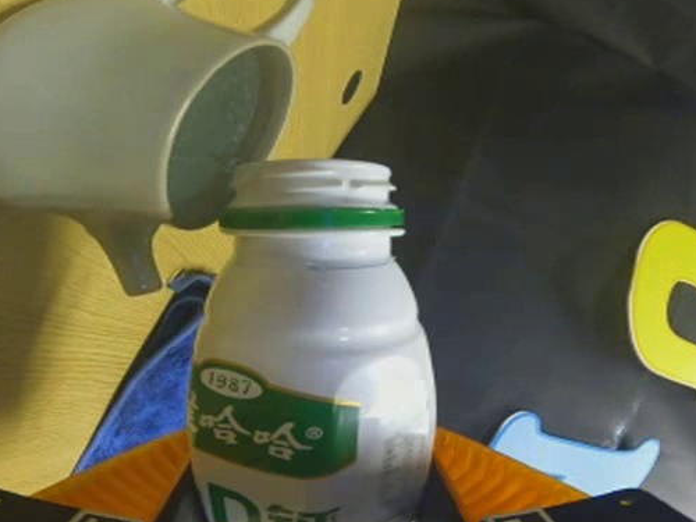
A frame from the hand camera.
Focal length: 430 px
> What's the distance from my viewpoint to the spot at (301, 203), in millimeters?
approximately 85 mm
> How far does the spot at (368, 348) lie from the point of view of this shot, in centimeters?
approximately 8.3 cm
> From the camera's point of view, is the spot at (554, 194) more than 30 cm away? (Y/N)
Y
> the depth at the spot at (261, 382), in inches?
approximately 3.1 in
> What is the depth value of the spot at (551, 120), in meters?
approximately 0.570 m
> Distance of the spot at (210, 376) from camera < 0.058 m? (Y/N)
N
